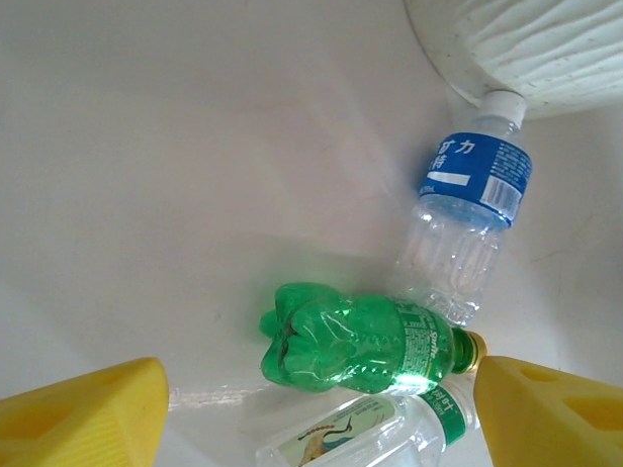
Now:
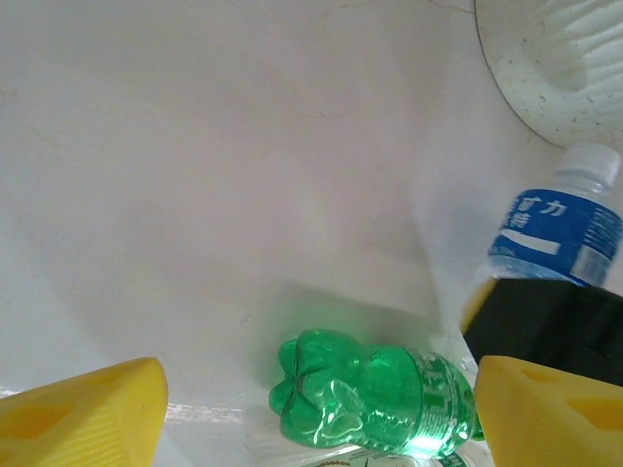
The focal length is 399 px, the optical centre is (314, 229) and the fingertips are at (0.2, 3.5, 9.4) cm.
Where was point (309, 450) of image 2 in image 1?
[303, 419]
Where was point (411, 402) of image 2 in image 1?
[394, 342]
